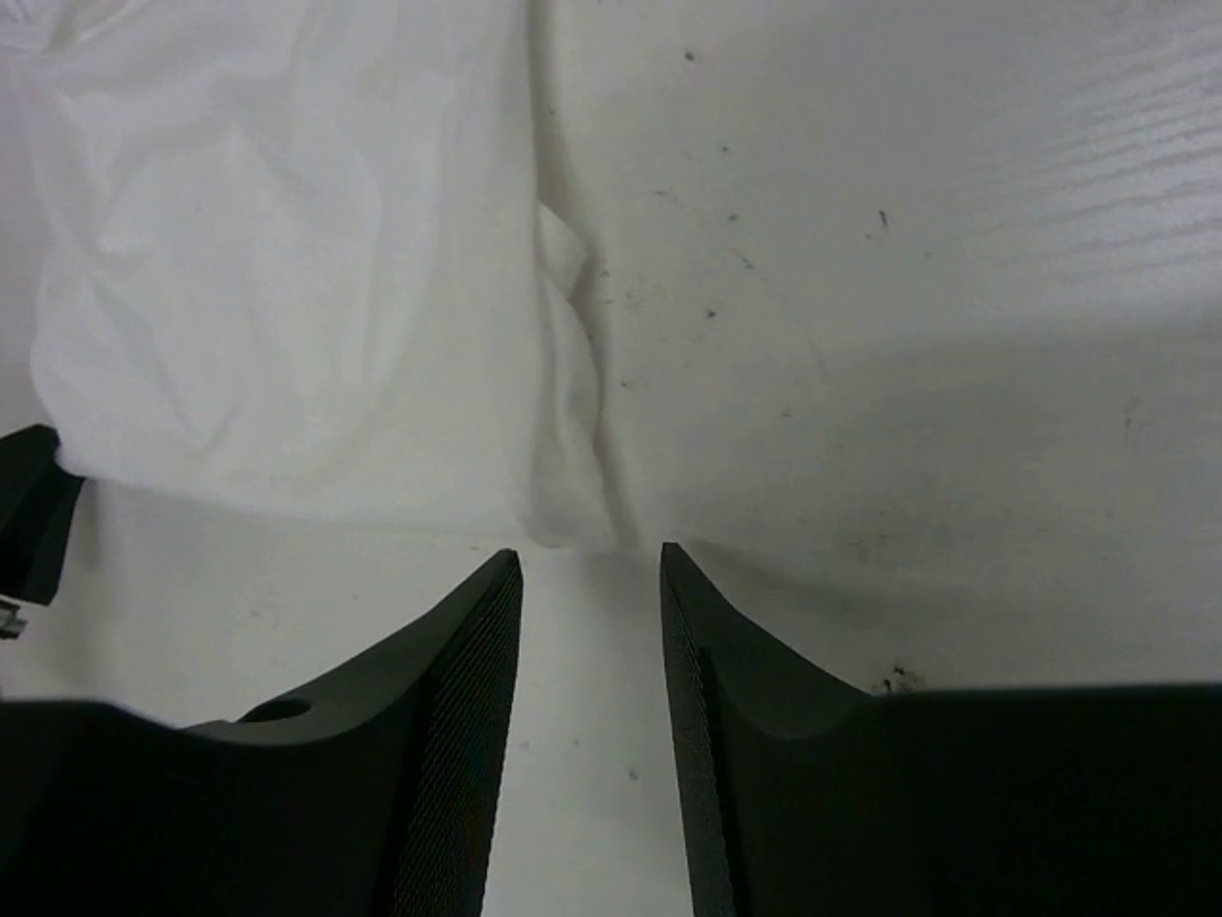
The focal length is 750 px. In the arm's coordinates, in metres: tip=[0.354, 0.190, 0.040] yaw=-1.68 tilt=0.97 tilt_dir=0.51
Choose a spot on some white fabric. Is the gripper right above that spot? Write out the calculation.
White fabric: pixel (302, 316)
Going straight down, the gripper lands at: (641, 546)
Error right in the picture ~ -0.127 m
Error up in the picture ~ 0.056 m
Picture right, in the arm's axes = (cos(yaw), sin(yaw)) = (cos(-1.68), sin(-1.68)) = (-0.109, -0.994)
Picture up, in the arm's axes = (-sin(yaw), cos(yaw)) = (0.994, -0.109)
Move = error right * picture right + error up * picture up = -0.127 * (-0.109, -0.994) + 0.056 * (0.994, -0.109) = (0.070, 0.120) m
Target = tip + move = (0.354, 0.190) + (0.070, 0.120) = (0.424, 0.310) m
Length of the move = sqrt(0.070**2 + 0.120**2) = 0.139 m
Lined up (within 0.02 m)? 0.139 >= 0.02, so no
